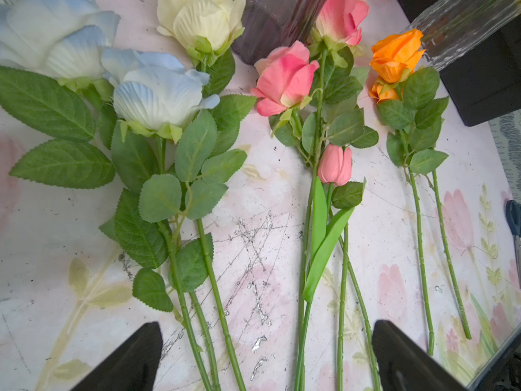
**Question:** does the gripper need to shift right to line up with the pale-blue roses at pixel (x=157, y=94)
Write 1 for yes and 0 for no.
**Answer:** 0

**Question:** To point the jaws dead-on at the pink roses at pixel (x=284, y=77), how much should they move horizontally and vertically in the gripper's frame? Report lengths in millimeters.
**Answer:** right: 17 mm, up: 87 mm

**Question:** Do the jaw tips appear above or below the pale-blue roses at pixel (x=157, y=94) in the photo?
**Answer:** below

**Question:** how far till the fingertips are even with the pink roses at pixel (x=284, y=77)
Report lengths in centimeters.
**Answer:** 20 cm

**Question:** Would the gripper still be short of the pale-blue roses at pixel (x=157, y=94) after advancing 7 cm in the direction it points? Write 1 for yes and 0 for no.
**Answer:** 1

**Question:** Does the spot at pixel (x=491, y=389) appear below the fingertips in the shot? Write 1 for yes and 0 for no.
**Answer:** 1

